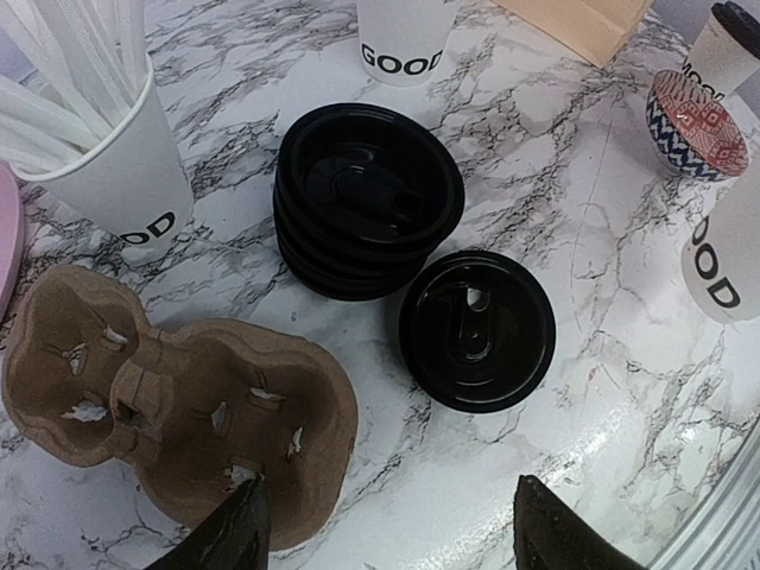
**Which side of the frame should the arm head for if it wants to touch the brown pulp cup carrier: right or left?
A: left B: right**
A: left

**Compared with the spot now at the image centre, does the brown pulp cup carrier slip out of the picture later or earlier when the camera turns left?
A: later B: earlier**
A: later

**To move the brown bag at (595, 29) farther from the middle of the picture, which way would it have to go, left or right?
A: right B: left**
A: right

